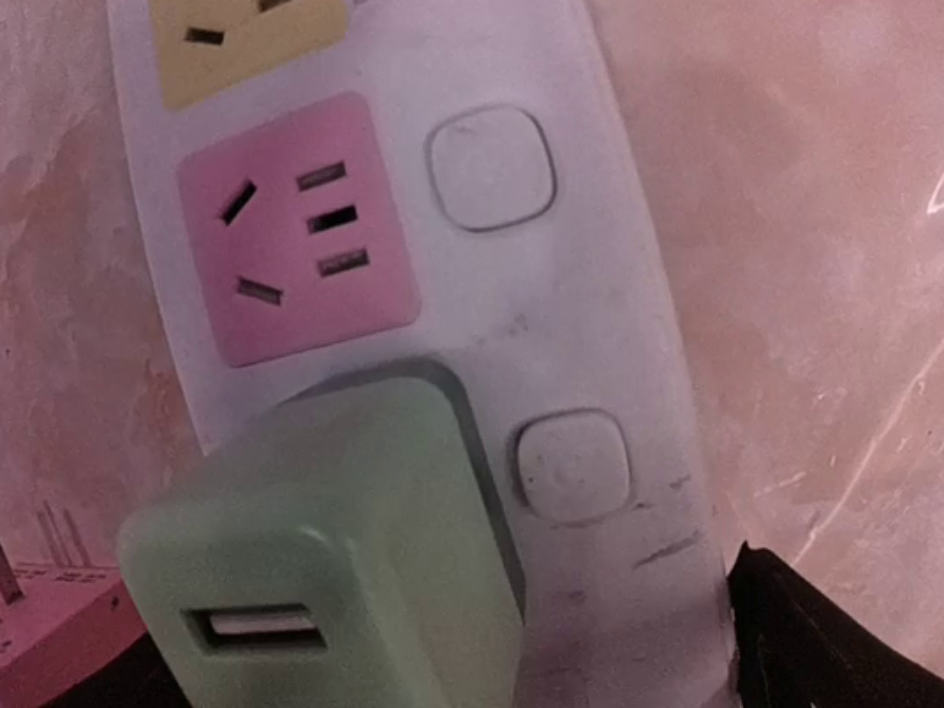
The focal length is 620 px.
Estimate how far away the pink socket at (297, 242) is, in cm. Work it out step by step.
Physical size ≈ 3.4 cm
Endpoints: (264, 123), (326, 346)
Size in the image = √((326 - 264)² + (346 - 123)²) = 231 px
Distance = focal length · physical size / size in the image = 620 · 3.4 / 231 = 9.1 cm
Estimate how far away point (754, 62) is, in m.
0.10
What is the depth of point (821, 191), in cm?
10.3
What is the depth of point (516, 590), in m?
0.08
